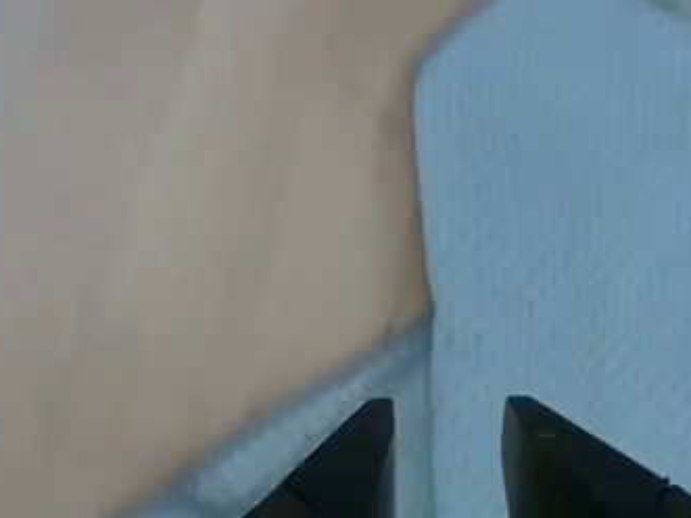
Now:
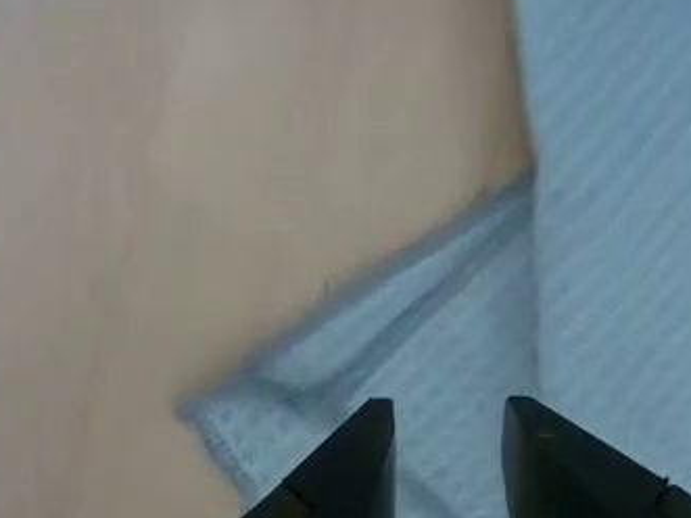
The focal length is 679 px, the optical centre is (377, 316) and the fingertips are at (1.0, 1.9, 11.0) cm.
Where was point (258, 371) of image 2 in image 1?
[184, 488]
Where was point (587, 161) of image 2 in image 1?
[476, 310]
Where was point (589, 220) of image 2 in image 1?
[477, 360]
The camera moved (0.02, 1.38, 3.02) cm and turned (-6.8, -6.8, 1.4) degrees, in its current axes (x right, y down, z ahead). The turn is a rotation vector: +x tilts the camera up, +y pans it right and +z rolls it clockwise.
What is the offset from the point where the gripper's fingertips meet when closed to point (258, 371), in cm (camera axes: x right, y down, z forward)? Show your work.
In image 1: (184, 488)
Lens distortion: small
Corrected for the turn = (184, 488) rotated by (6.8, 6.8, -1.4) degrees = (275, 405)
Shift in y = 405 - 371 = 34 px
Pixels from centre = 405 - 316 = 89 px
Depth = (focal length * move down - pixels from centre * move ahead) / shift = (679 * 1.38 - 89 * 3.02) / 34 = (937.02 - 268.78) / 34 = 668.24 / 34 = 19.7 cm
Right of the camera = (x - centre x) * depth / focal length = (258 - 377) * 19.7 / 679 = -3.5 cm
Down from the camera = (y - centre y) * depth / focal length = (371 - 316) * 19.7 / 679 = 1.6 cm
From the fingertips = (right, down, depth) - fingertips = (-3.5, 1.6, 19.7) - (1.0, 1.9, 11.0) = (-4.5, -0.3, 8.7) cm
Between the fingers? no
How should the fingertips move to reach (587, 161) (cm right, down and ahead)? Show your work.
In image 1: (476, 310)
Lens distortion: small
Corrected for the turn = (476, 310) rotated by (6.8, 6.8, -1.4) degrees = (560, 224)
Shift in y = 224 - 161 = 63 px
Pixels from centre = 224 - 316 = -92 px
Depth = (focal length * move down - pixels from centre * move ahead) / shift = (679 * 1.38 - (-92) * 3.02) / 63 = (937.02 - (-277.84)) / 63 = 1214.86 / 63 = 19.3 cm
Right of the camera = (x - centre x) * depth / focal length = (587 - 377) * 19.3 / 679 = 6.0 cm
Down from the camera = (y - centre y) * depth / focal length = (161 - 316) * 19.3 / 679 = -4.4 cm
From the fingertips = (right, down, depth) - fingertips = (6.0, -4.4, 19.3) - (1.0, 1.9, 11.0) = (5.0, -6.3, 8.3) cm
Between the fingers? no
